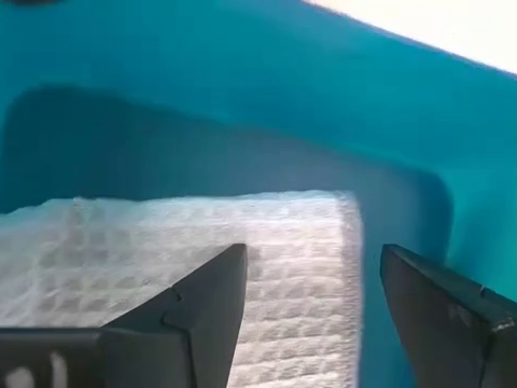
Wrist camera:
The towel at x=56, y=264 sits 0.077 m from the gripper's fingertips.
